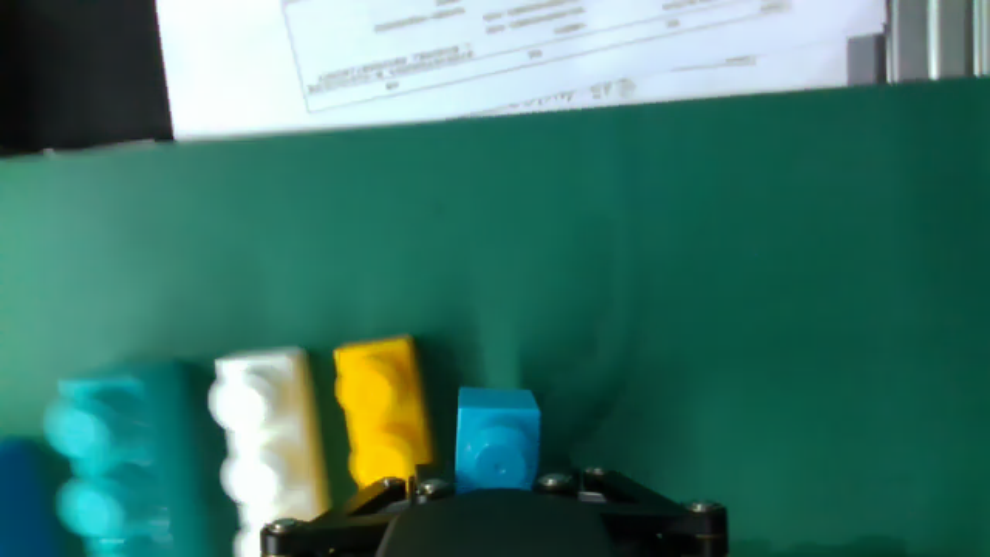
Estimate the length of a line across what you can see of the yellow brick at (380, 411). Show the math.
Real size: about 3.6 cm
Edge pixels: (345, 418), (426, 403)
Size in pixels = sqrt((426 - 345)^2 + (418 - 403)^2) = 82 px
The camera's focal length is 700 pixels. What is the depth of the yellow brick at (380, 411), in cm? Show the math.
Distance from the camera = focal length * real size / size in pixels = 700 * 3.6 / 82 = 30.7 cm
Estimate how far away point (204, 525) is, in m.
0.339
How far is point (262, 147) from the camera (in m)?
0.316
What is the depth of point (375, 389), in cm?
29.3
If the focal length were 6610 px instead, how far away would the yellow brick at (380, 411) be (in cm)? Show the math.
Distance from the camera = focal length * real size / size in pixels = 6610 * 3.6 / 82 = 290.2 cm
